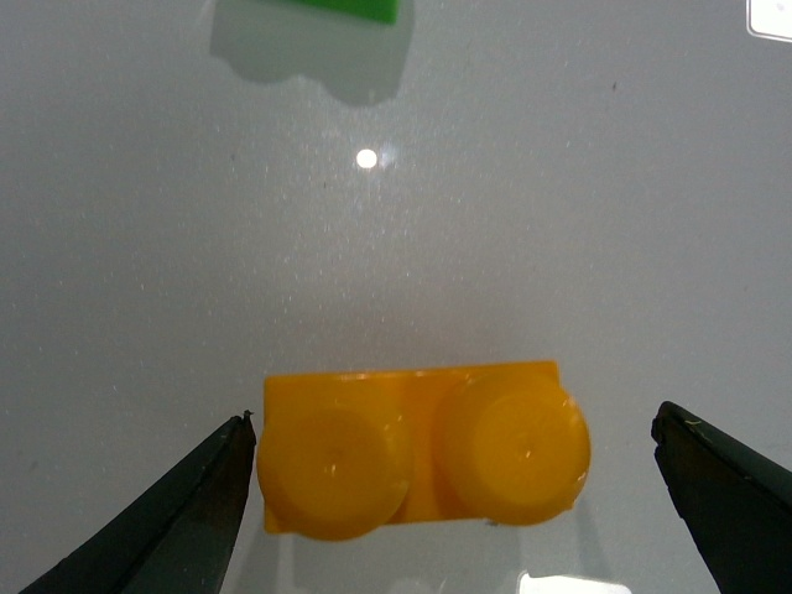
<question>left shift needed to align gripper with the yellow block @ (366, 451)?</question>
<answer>Yes</answer>
